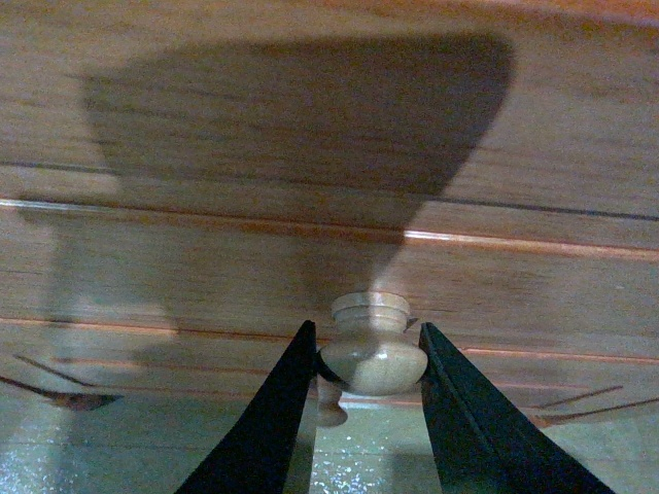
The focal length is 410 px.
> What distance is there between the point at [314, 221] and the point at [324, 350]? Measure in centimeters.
Approximately 2.9 centimeters.
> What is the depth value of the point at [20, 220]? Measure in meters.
Estimated at 0.070 meters.
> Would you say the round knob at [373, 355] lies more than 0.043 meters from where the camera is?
Yes.
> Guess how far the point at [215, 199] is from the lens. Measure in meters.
It's 0.064 meters away.
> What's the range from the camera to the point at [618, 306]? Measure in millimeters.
99 millimeters.
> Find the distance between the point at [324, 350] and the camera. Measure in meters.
The point at [324, 350] sits about 0.084 meters away.
